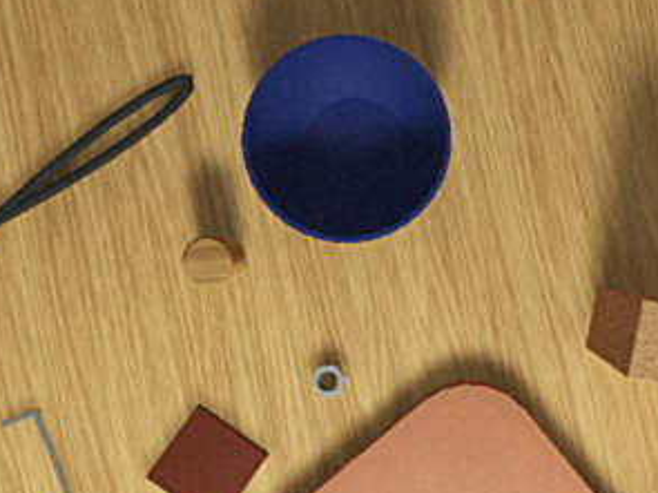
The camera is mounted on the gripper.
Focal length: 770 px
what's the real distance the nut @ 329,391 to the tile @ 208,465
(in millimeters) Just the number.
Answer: 75
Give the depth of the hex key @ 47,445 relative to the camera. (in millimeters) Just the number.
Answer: 444
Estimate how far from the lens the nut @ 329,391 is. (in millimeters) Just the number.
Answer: 420
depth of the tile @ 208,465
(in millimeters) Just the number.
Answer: 432
